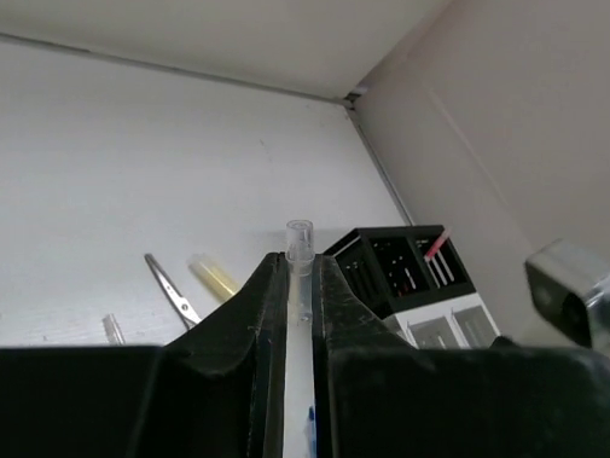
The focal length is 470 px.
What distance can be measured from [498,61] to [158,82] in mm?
566

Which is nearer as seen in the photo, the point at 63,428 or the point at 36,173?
the point at 63,428

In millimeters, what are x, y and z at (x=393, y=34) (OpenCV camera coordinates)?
(161, -356, 845)

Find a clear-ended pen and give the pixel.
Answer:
[298, 236]

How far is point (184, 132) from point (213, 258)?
19.3cm

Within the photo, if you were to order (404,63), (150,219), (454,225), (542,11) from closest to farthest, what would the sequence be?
(150,219) < (542,11) < (454,225) < (404,63)

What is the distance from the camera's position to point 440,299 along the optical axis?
1.896 feet

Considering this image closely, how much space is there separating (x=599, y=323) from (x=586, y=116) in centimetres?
62.1

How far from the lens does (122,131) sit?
58.8cm

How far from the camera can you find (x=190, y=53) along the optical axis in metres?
0.706

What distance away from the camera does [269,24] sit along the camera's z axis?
71.5 cm

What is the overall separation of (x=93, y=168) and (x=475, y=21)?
2.243ft

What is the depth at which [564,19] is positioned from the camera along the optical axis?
710 millimetres

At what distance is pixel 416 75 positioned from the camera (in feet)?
3.059

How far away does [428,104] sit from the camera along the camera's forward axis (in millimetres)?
916

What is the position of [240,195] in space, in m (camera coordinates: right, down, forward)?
(-0.088, -0.047, 0.655)

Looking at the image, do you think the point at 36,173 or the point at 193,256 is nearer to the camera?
the point at 36,173

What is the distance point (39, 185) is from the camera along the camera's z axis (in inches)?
19.26
